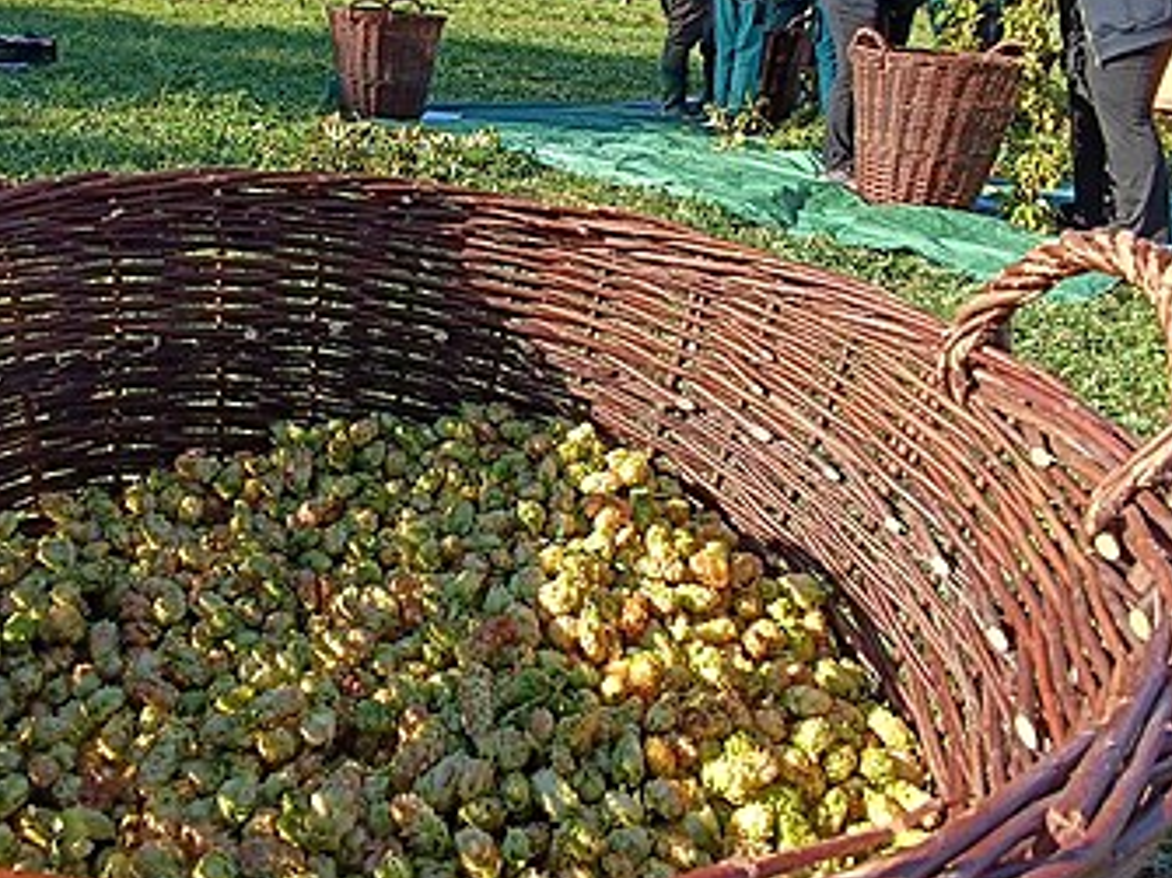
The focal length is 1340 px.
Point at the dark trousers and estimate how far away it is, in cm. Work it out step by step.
Position in the image: (1121, 141)
Edges: (1110, 61), (1128, 229)
Span in pixels = √((1128 − 1110)² + (229 − 61)²) = 169 px
Real span ≈ 60.0 cm
Depth = focal length × real span / span in pixels = 1340 × 60.0 / 169 = 475.7 cm
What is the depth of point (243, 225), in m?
2.60
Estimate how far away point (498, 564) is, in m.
2.48
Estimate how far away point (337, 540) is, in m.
2.50
